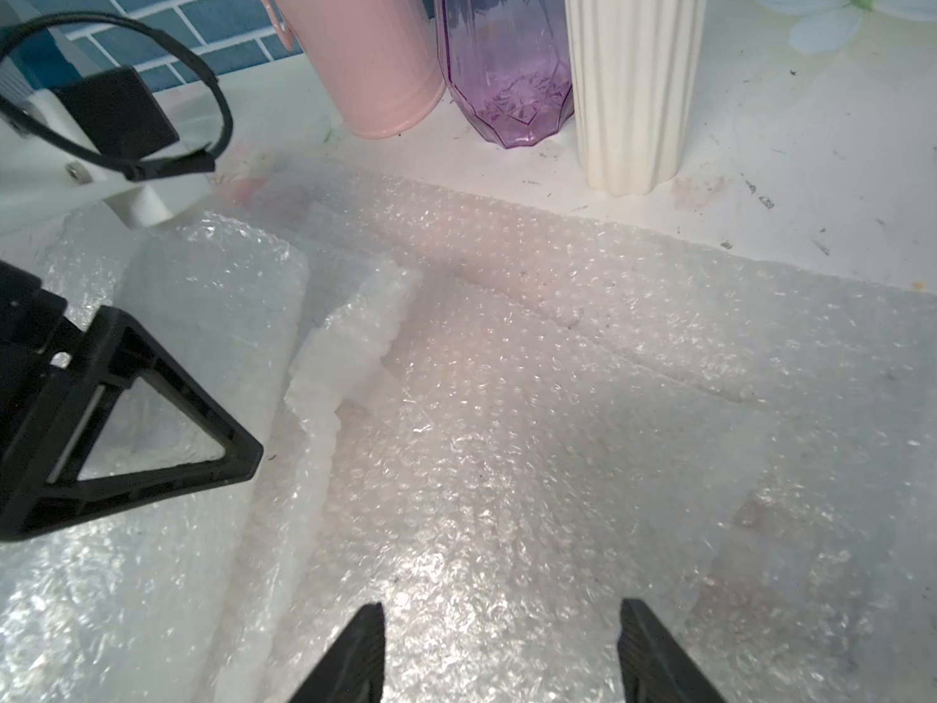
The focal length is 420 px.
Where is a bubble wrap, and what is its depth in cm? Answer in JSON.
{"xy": [520, 500], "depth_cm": 19.9}
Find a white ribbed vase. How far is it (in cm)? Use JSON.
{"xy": [633, 26], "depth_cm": 17.3}
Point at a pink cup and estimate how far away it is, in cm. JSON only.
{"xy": [365, 34], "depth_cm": 27.3}
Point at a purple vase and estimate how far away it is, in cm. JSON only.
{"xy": [503, 26], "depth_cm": 22.9}
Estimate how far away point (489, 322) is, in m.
0.24
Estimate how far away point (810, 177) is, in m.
0.23
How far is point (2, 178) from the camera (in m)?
0.13
